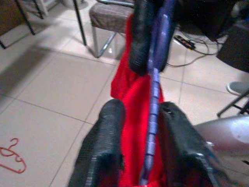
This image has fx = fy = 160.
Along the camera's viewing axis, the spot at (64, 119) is 98.3 cm out.
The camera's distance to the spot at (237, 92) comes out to 112.7 cm.
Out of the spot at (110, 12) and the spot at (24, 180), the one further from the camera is the spot at (110, 12).
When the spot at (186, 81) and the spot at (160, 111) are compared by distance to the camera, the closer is the spot at (160, 111).
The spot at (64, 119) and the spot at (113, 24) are 68.6 cm apart.
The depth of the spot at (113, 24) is 104.6 cm.
